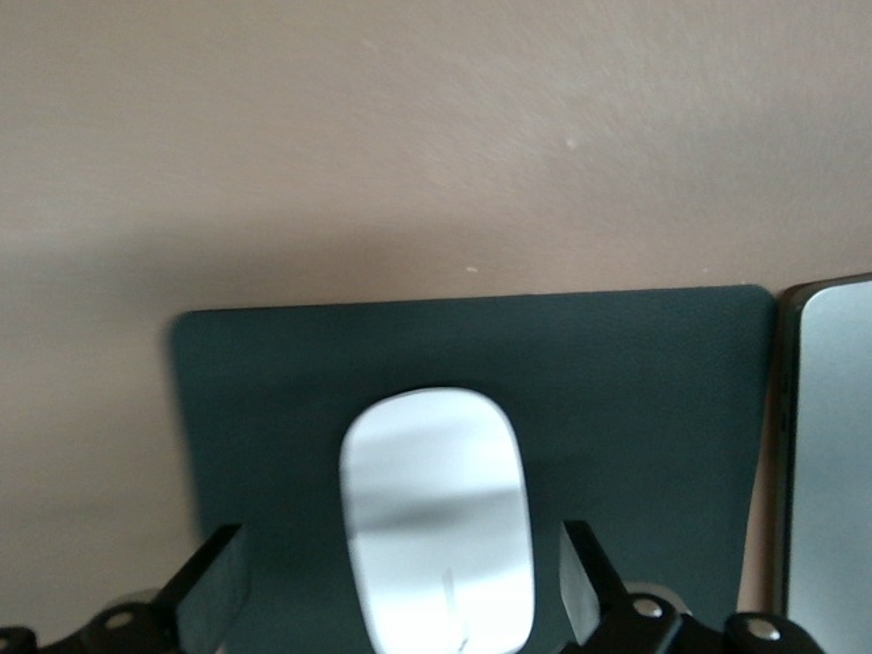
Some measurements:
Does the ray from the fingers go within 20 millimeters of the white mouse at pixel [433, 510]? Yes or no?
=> Yes
